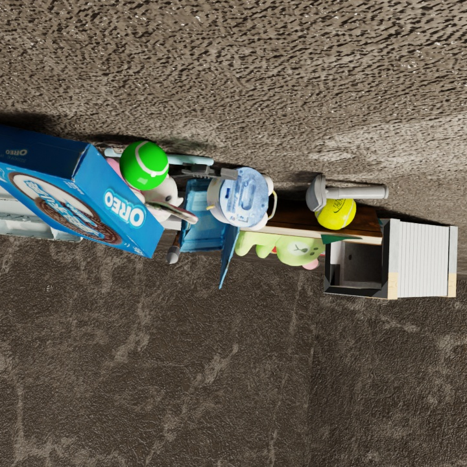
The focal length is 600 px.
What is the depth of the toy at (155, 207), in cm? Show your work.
Edge pixels: (106, 158), (197, 221)
Physical size ≈ 17.2 cm
Size in the image = √((197 − 106)² + (221 − 158)²) = 111 px
Depth = focal length × physical size ÷ size in the image = 600 × 17.2 ÷ 111 = 93.0 cm
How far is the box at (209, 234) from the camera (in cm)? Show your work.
Edge pixels: (194, 178), (220, 288)
Physical size ≈ 19.7 cm
Size in the image = √((220 − 194)² + (288 − 178)²) = 113 px
Depth = focal length × physical size ÷ size in the image = 600 × 19.7 ÷ 113 = 104.6 cm
